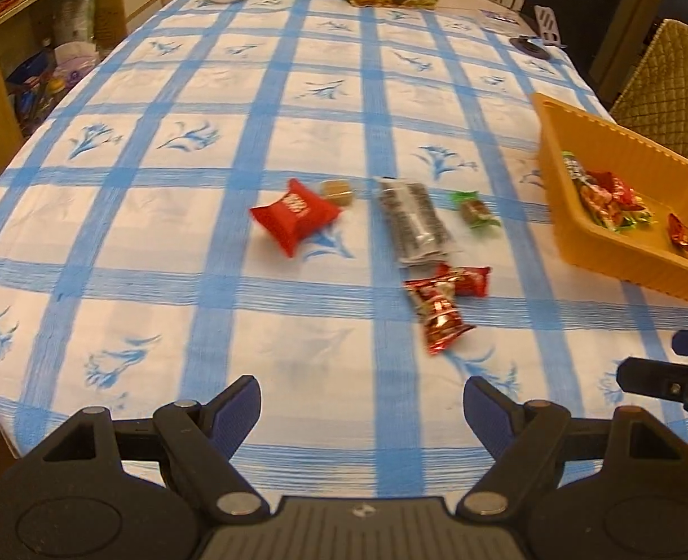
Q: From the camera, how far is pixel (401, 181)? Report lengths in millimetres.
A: About 336 mm from the camera.
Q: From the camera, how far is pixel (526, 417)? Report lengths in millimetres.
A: About 94 mm from the camera.
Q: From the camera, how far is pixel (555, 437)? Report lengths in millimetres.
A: About 77 mm from the camera.
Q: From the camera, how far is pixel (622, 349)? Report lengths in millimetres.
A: About 289 mm from the camera.
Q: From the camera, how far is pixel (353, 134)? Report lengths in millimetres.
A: About 400 mm from the camera.
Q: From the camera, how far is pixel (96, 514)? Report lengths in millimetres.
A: About 51 mm from the camera.
